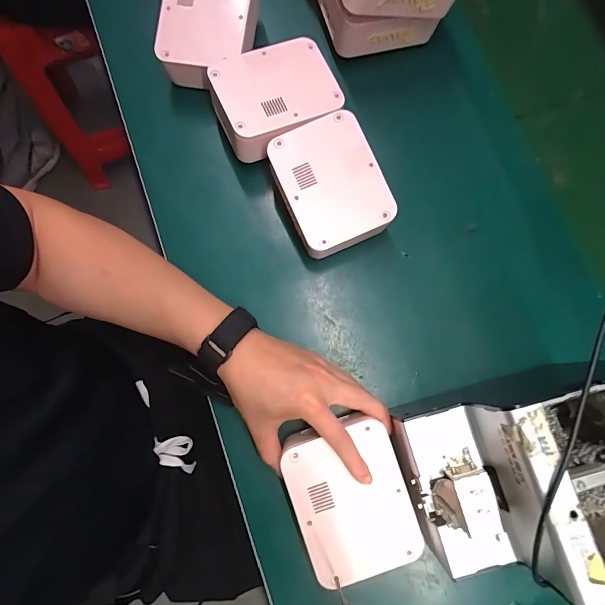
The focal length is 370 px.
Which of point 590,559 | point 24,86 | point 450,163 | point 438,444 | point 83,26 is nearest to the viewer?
point 590,559

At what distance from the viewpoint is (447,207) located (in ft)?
1.411

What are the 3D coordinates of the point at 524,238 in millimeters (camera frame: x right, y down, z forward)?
(251, -72, 422)

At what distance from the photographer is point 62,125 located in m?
1.007

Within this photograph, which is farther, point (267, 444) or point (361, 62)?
point (361, 62)

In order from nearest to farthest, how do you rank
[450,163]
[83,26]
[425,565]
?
[425,565] < [450,163] < [83,26]

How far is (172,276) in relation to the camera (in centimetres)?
33.8

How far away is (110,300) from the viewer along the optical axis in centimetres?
32.3

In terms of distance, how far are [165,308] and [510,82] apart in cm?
49.9

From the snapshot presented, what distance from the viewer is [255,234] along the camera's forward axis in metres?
0.437

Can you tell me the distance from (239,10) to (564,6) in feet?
1.541

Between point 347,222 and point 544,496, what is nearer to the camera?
point 544,496

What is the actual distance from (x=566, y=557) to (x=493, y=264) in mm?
283

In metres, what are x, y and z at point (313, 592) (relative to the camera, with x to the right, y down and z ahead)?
(0.010, 0.269, 0.332)

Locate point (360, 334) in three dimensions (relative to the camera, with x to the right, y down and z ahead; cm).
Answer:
(6.3, 3.5, 40.0)

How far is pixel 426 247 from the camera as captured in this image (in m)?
0.418

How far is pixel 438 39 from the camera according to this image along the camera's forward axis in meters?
0.469

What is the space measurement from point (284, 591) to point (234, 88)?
50.1 centimetres

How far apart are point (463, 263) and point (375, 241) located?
4.00 inches

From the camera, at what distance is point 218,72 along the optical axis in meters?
0.389

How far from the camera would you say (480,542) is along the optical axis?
0.282 meters

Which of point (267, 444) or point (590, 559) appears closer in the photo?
point (590, 559)

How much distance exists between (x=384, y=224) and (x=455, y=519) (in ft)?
0.867
